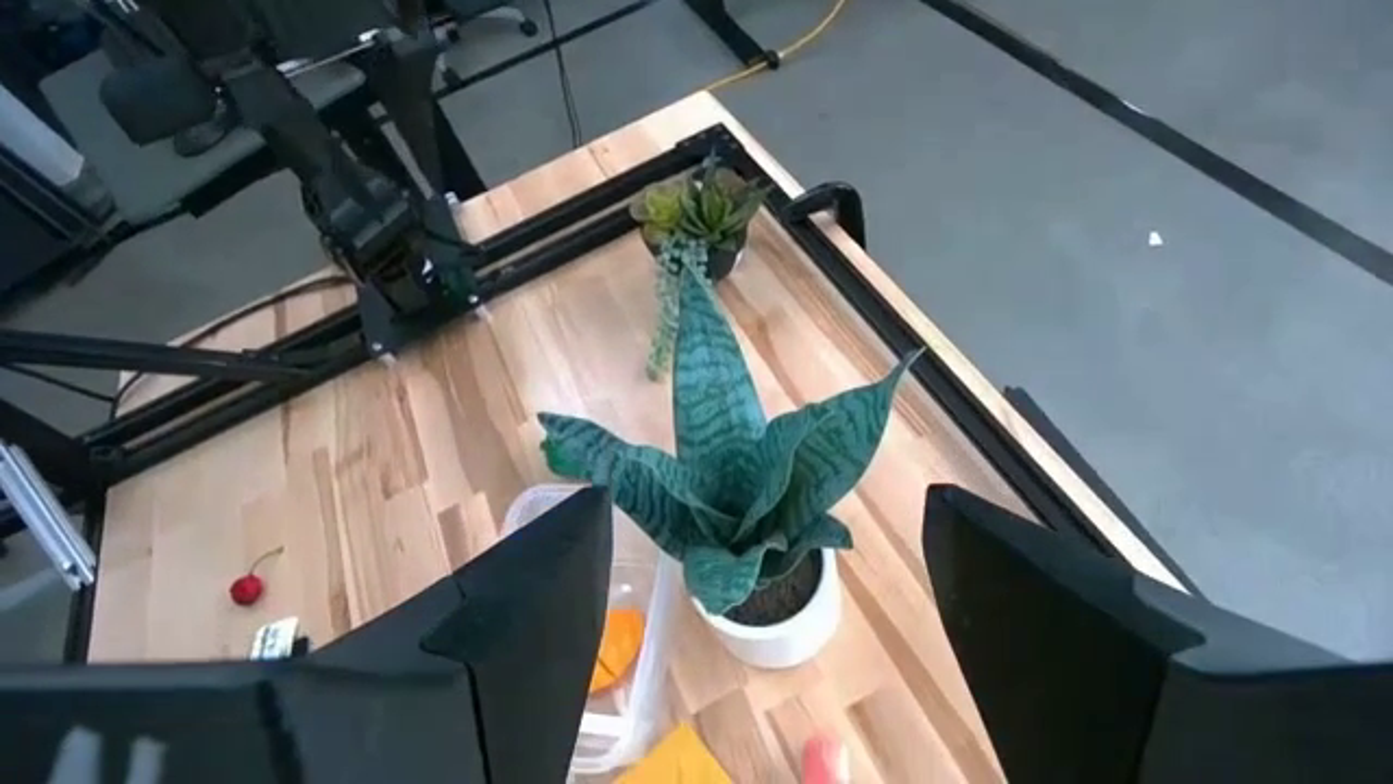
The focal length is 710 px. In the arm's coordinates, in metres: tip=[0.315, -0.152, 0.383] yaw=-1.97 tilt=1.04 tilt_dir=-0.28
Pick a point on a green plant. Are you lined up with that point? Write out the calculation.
Green plant: pixel (728, 501)
Spot straight below the gripper: below the image
Offset right in the image: about -0.053 m
Offset up in the image: about 0.146 m
Image right, in the arm's axes = (cos(yaw), sin(yaw)) = (cos(-1.97), sin(-1.97)) = (-0.389, -0.921)
Image up, in the arm's axes = (-sin(yaw), cos(yaw)) = (0.921, -0.389)
Move = offset right * image right + offset up * image up = -0.053 * (-0.389, -0.921) + 0.146 * (0.921, -0.389) = (0.155, -0.008) m
Target = tip + move = (0.315, -0.152) + (0.155, -0.008) = (0.470, -0.160) m
Distance to move = sqrt(0.155^2 + (-0.008)^2) = 0.155 m
Lined up (within 0.02 m)? 0.155 >= 0.02, so no
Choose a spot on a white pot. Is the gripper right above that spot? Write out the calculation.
White pot: pixel (775, 645)
Spot straight below the gripper: below the image
Offset right in the image: about -0.041 m
Offset up in the image: about 0.093 m
Image right, in the arm's axes = (cos(yaw), sin(yaw)) = (cos(-1.97), sin(-1.97)) = (-0.389, -0.921)
Image up, in the arm's axes = (-sin(yaw), cos(yaw)) = (0.921, -0.389)
Move = offset right * image right + offset up * image up = -0.041 * (-0.389, -0.921) + 0.093 * (0.921, -0.389) = (0.102, 0.002) m
Target = tip + move = (0.315, -0.152) + (0.102, 0.002) = (0.417, -0.150) m
Distance to move = sqrt(0.102^2 + 0.002^2) = 0.102 m
Lined up (within 0.02 m)? 0.102 >= 0.02, so no
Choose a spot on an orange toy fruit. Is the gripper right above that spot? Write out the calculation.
Orange toy fruit: pixel (621, 639)
Spot straight below the gripper: below the image
Offset right in the image: about -0.151 m
Offset up in the image: about 0.116 m
Image right, in the arm's axes = (cos(yaw), sin(yaw)) = (cos(-1.97), sin(-1.97)) = (-0.389, -0.921)
Image up, in the arm's axes = (-sin(yaw), cos(yaw)) = (0.921, -0.389)
Move = offset right * image right + offset up * image up = -0.151 * (-0.389, -0.921) + 0.116 * (0.921, -0.389) = (0.166, 0.094) m
Target = tip + move = (0.315, -0.152) + (0.166, 0.094) = (0.481, -0.058) m
Distance to move = sqrt(0.166^2 + 0.094^2) = 0.191 m
Lined up (within 0.02 m)? 0.191 >= 0.02, so no
